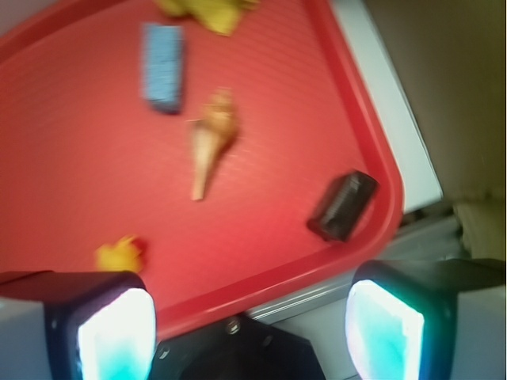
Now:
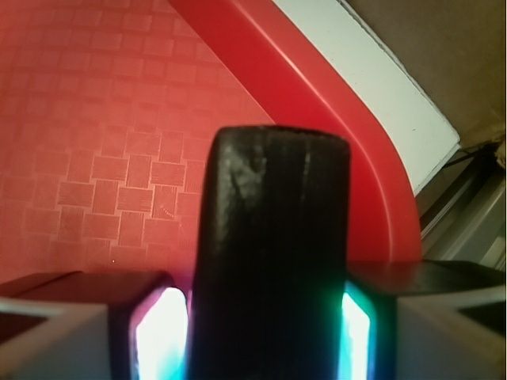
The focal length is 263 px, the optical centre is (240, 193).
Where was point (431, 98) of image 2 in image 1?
[433, 169]
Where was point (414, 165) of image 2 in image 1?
[411, 195]
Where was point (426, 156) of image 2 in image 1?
[418, 194]
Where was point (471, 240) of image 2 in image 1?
[421, 233]
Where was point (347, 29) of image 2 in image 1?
[405, 125]
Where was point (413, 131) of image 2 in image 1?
[417, 181]
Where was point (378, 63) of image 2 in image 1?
[413, 145]
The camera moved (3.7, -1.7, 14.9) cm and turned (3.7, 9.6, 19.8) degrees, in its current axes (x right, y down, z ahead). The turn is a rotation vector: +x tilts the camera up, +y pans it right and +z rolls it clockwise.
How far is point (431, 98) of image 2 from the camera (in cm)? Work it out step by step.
In image 1: (433, 169)
Lens distortion: too large to triangulate
Depth by eye ~ 10.8 cm
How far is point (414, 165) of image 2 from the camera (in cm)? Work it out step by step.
In image 1: (411, 195)
Lens distortion: too large to triangulate
Depth by eye ~ 10.3 cm
